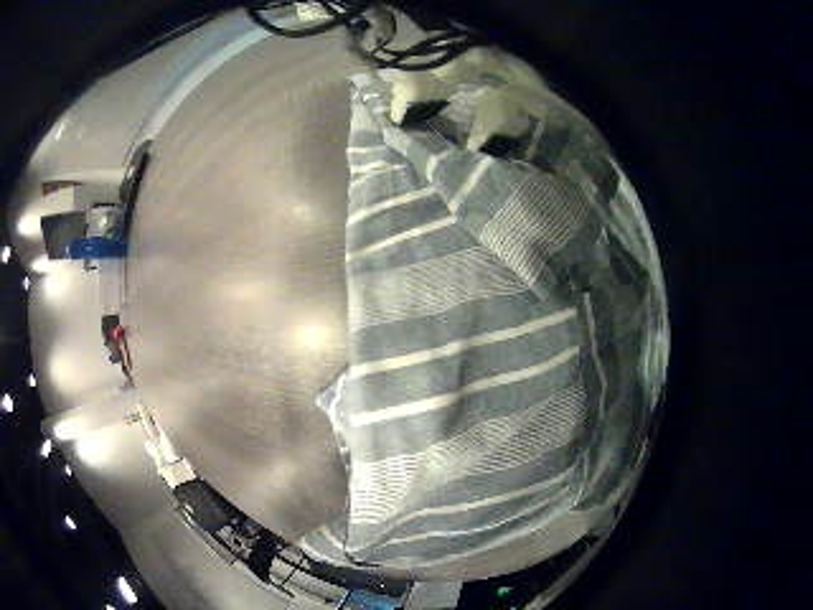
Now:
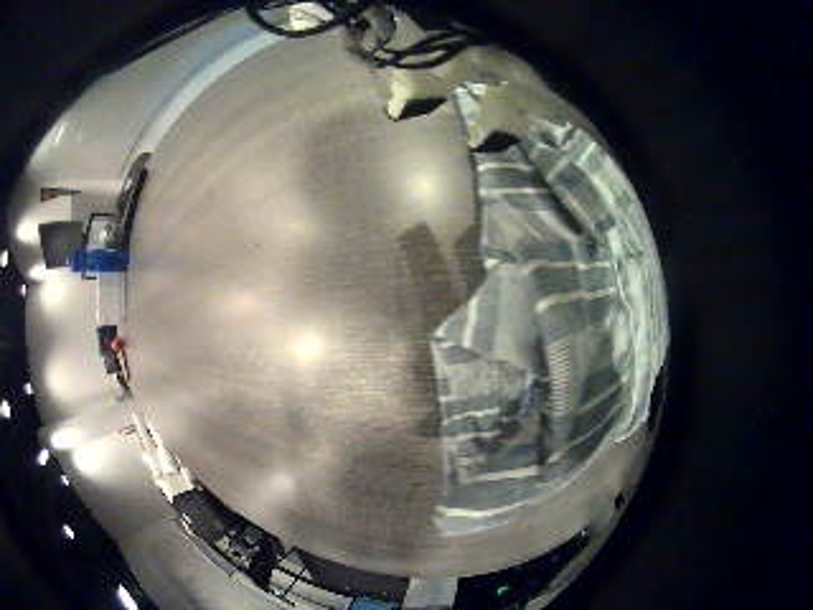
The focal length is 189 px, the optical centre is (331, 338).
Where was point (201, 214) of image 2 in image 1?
[203, 196]
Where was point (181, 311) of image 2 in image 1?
[181, 297]
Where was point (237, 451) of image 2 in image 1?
[237, 445]
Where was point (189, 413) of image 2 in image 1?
[189, 402]
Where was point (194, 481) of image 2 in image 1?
[195, 472]
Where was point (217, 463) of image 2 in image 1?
[216, 459]
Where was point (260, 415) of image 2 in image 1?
[261, 409]
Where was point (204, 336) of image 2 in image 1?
[203, 323]
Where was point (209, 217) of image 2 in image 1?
[210, 197]
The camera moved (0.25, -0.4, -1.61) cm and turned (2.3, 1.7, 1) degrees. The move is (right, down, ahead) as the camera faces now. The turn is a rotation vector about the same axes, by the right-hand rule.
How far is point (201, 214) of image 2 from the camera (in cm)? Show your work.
In image 1: (203, 196)
Lens distortion: too large to triangulate
Estimated depth ≈ 17.3 cm
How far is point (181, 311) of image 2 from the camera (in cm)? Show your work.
In image 1: (181, 297)
Lens distortion: too large to triangulate
Estimated depth ≈ 21.0 cm
